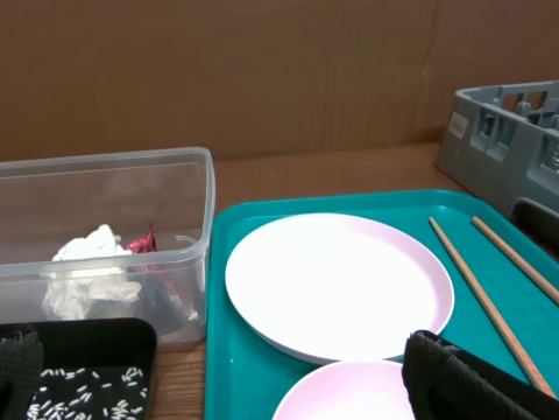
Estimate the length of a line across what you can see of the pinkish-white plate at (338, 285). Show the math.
Real size ≈ 18.2 cm
Opposite edges: (228, 294), (450, 280)
Size in pixels = sqrt((450 - 228)^2 + (294 - 280)^2) = 222 px
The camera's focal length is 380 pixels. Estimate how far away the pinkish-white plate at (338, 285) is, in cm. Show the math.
Distance from the camera = focal length * real size / size in pixels = 380 * 18.2 / 222 = 31.2 cm
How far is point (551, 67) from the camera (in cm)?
56.0
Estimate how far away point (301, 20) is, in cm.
51.9
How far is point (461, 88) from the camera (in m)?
0.572
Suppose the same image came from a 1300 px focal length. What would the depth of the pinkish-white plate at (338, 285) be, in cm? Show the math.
Distance from the camera = focal length * real size / size in pixels = 1300 * 18.2 / 222 = 106.6 cm
